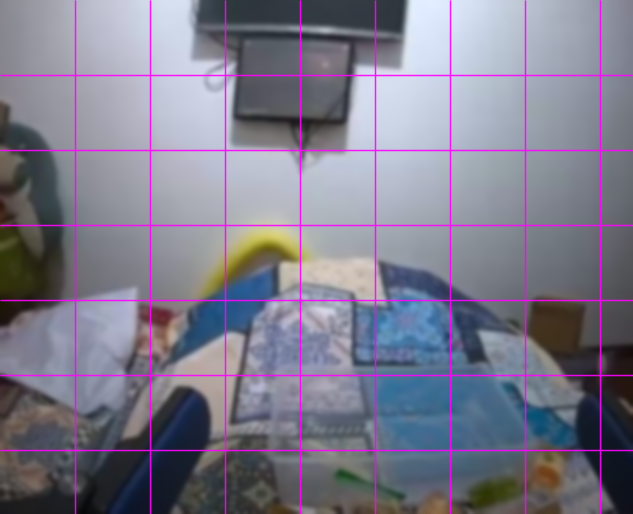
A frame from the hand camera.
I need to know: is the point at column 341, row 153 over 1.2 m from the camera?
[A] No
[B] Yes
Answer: B
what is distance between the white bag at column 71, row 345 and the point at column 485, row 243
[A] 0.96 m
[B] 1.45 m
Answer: B
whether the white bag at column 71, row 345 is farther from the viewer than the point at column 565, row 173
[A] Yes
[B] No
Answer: B
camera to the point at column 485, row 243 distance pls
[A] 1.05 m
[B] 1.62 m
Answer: B
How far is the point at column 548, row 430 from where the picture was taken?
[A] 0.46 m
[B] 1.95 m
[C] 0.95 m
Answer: A
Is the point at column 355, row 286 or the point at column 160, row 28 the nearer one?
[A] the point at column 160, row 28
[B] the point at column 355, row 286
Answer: B
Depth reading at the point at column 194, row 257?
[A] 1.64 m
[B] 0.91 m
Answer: A
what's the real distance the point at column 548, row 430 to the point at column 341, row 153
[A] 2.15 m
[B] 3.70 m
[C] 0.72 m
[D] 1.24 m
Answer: D
